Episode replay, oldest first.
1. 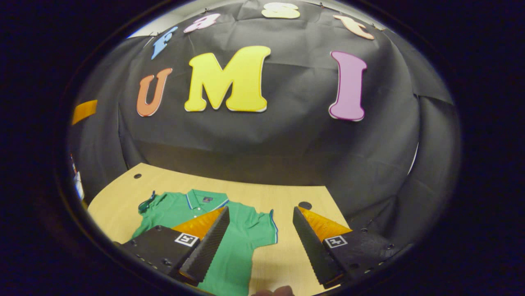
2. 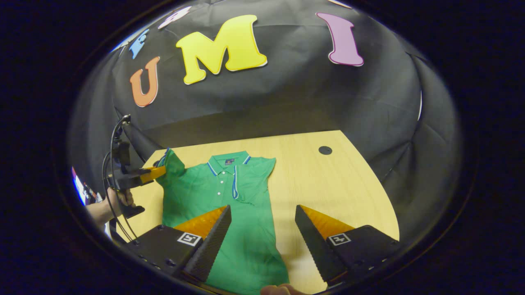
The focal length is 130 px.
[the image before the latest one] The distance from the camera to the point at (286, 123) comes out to 42.9 centimetres.
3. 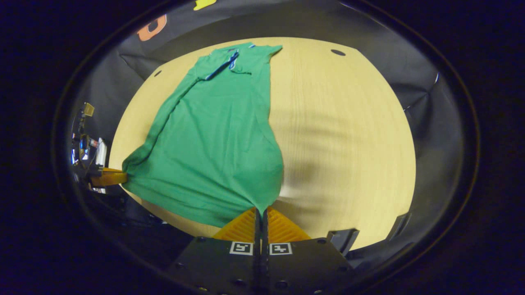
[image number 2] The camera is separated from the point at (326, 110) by 47.8 centimetres.
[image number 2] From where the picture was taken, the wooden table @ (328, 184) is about 34.7 centimetres away.
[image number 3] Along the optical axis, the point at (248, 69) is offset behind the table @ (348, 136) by 7.4 centimetres.
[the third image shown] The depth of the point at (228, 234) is 8.1 centimetres.
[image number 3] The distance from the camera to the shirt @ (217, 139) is 21.3 centimetres.
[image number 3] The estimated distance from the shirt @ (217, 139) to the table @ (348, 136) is 22.3 centimetres.
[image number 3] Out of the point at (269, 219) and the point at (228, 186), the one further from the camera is the point at (228, 186).
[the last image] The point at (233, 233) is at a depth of 8.3 centimetres.
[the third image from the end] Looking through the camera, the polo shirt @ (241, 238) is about 29.0 centimetres away.
